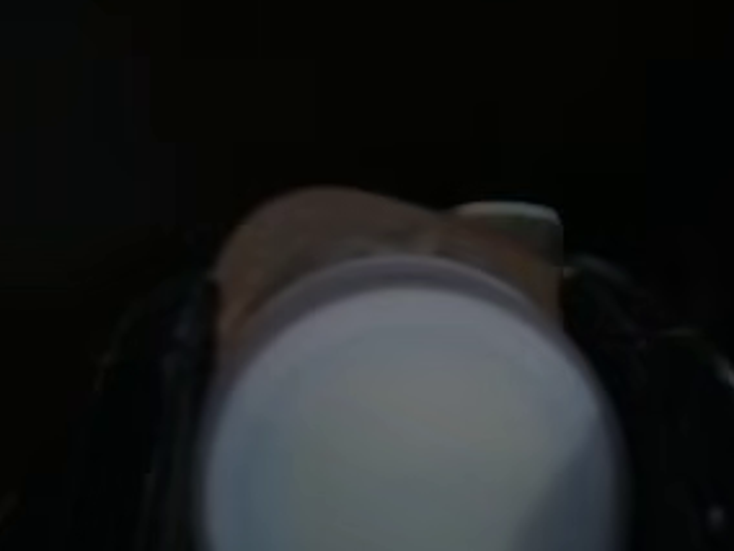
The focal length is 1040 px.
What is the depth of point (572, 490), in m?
0.083
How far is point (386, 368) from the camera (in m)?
0.084
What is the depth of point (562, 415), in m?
0.084
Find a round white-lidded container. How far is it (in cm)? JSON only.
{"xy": [409, 487], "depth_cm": 8.4}
